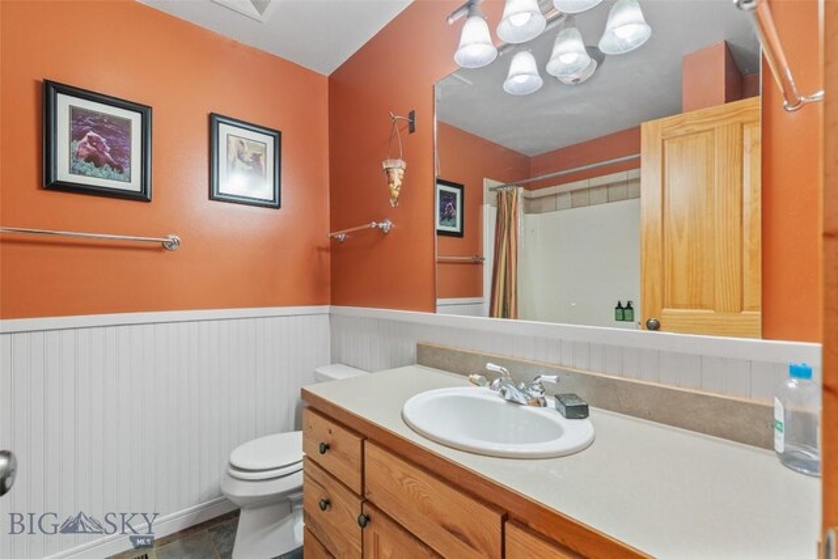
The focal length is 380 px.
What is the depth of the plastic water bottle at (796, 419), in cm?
76.4
